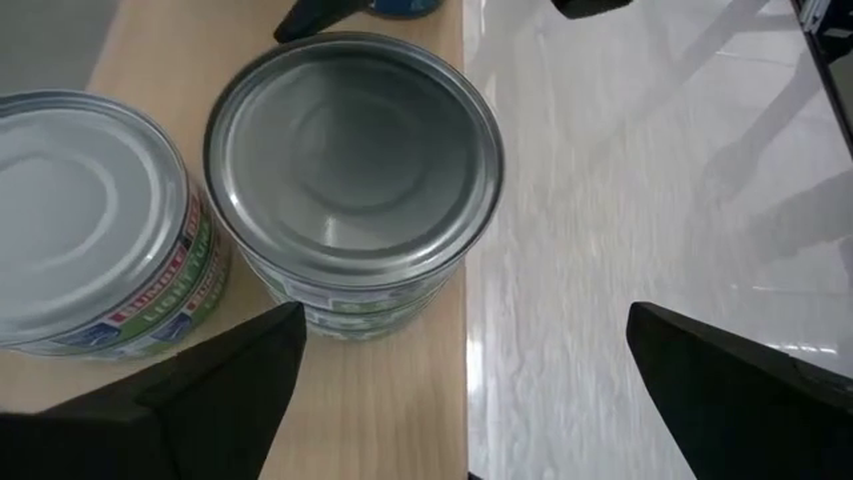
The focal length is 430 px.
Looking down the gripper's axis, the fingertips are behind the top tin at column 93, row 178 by 0.041m.
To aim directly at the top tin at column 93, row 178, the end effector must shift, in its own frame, up.
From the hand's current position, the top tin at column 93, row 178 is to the left.
